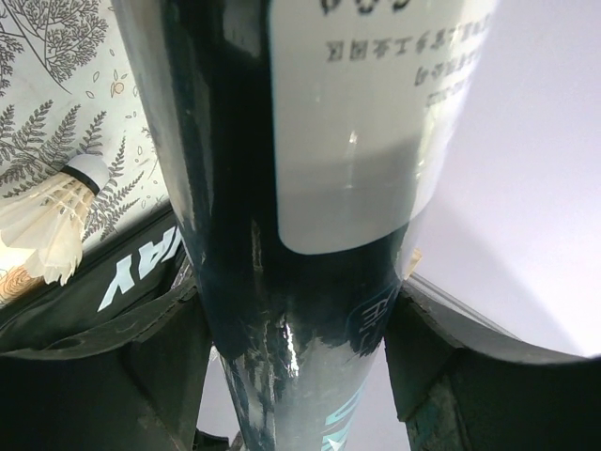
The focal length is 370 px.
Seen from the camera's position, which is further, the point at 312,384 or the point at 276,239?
the point at 312,384

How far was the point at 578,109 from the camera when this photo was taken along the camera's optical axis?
20.05 inches

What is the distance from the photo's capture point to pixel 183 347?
0.10 metres

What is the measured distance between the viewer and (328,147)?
0.06m

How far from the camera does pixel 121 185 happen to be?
0.30 metres

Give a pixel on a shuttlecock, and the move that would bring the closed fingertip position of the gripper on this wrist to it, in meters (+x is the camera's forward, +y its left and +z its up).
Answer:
(51, 221), offset (0.062, 0.145, 0.024)

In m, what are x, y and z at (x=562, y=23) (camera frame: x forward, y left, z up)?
(0.456, -0.328, 0.258)

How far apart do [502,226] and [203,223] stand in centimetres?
78.4

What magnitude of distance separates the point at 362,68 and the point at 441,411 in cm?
7.3

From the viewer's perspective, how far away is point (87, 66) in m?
0.22

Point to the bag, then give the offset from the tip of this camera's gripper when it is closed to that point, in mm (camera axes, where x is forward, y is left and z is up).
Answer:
(121, 281), offset (213, 178, -33)

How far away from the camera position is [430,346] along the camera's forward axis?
0.09 metres

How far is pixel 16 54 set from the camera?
18.9 centimetres

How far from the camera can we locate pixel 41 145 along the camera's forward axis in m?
0.23

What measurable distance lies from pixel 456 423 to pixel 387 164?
5.3 cm

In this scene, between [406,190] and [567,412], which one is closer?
[567,412]

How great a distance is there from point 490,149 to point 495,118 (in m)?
0.06

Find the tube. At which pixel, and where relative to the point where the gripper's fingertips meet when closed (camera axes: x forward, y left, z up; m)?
(300, 189), offset (-0.083, -0.002, 0.026)

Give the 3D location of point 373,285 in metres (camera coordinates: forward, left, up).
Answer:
(0.090, -0.017, -0.014)

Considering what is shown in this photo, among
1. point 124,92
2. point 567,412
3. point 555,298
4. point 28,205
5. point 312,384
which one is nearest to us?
point 567,412
